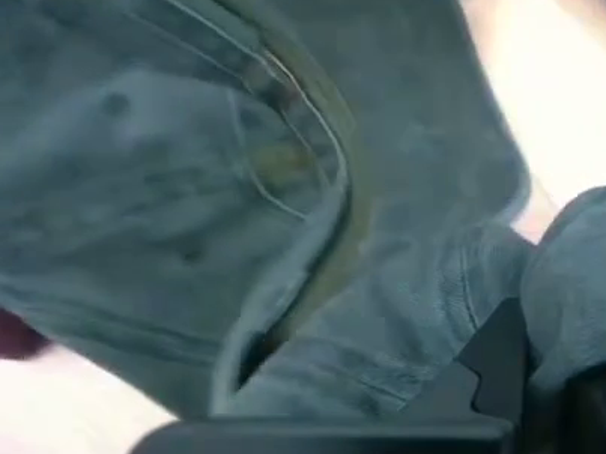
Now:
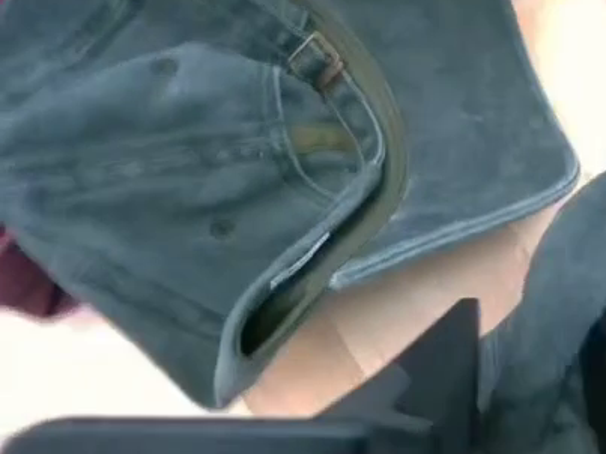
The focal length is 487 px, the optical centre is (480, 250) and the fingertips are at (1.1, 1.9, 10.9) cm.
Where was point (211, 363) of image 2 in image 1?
[201, 388]
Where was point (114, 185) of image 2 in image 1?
[82, 232]
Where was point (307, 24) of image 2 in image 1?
[259, 44]
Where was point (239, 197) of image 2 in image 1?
[207, 225]
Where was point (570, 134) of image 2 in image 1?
[522, 141]
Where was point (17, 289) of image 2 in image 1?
out of view
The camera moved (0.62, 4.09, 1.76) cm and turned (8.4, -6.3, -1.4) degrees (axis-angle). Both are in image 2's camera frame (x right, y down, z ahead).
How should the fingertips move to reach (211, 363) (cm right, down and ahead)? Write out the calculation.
Same point in image 1: (201, 388)
Lens distortion: small
With the camera's turn undone = (201, 388) rotated by (-8.4, 6.3, 1.4) degrees = (252, 452)
Parallax in y = 452 - 363 = 89 px
Pixels from centre = 452 - 250 = 202 px
Depth = (focal length · move down - pixels from centre · move ahead) / parallax = (487 · 4.09 - 202 · 1.76) / 89 = (1991.83 - 355.52) / 89 = 1636.31 / 89 = 18.4 cm
Right of the camera = (x - centre x) · depth / focal length = (211 - 480) · 18.4 / 487 = -10.2 cm
Down from the camera = (y - centre y) · depth / focal length = (363 - 250) · 18.4 / 487 = 4.3 cm
From the fingertips = (right, down, depth) - fingertips = (-10.2, 4.3, 18.4) - (1.1, 1.9, 10.9) = (-11.3, 2.4, 7.5) cm
Would closing now pinch that exact spot? no
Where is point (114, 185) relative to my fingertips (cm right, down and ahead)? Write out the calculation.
Same point in image 1: (82, 232)
Lens distortion: small
With the camera's turn undone = (82, 232) rotated by (-8.4, 6.3, 1.4) degrees = (163, 294)
Parallax in y = 294 - 185 = 109 px
Pixels from centre = 294 - 250 = 44 px
Depth = (focal length · move down - pixels from centre · move ahead) / parallax = (487 · 4.09 - 44 · 1.76) / 109 = (1991.83 - 77.44) / 109 = 1914.39 / 109 = 17.6 cm
Right of the camera ≈ -13.4 cm
Down from the camera ≈ -2.4 cm
From the fingertips = (right, down, depth) - fingertips = (-13.4, -2.4, 17.6) - (1.1, 1.9, 10.9) = (-14.5, -4.3, 6.7) cm
Would closing now pinch that exact spot? no
